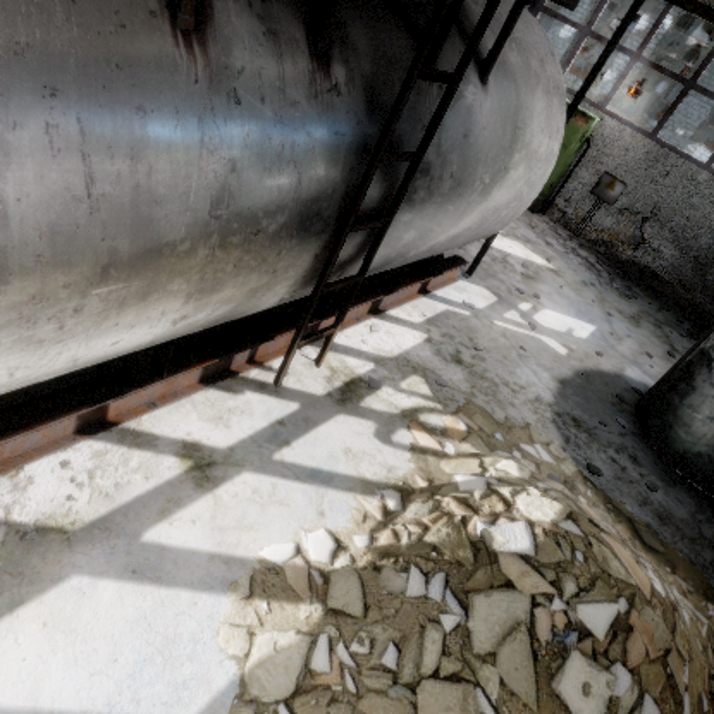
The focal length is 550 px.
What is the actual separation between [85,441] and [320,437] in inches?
80.4

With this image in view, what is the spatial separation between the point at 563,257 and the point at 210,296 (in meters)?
10.2

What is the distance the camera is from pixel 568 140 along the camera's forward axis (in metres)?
12.9

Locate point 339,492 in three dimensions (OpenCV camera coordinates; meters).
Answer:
(-0.16, 1.19, 4.89)

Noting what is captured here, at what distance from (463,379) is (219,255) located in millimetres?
4317

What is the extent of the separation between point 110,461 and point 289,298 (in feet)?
6.58

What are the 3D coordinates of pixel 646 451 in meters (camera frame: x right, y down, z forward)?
(3.87, 1.25, 7.47)

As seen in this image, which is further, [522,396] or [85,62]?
[522,396]

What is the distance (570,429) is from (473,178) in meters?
3.47

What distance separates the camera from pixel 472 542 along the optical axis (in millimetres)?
4360

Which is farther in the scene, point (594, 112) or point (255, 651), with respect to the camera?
point (594, 112)

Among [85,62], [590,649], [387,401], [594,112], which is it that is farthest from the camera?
[594,112]

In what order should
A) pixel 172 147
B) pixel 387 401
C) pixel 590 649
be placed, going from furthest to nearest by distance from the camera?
pixel 387 401
pixel 590 649
pixel 172 147

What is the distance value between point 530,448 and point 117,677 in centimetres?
476

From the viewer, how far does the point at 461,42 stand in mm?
5013

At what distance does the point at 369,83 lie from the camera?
3.88m

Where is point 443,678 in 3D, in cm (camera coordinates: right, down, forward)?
(57, 213, 372)

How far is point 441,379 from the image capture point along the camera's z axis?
22.2 ft

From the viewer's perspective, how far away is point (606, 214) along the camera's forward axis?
13.3 m

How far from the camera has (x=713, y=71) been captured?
29640 mm

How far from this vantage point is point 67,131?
2.32 metres

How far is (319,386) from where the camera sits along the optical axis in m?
5.82
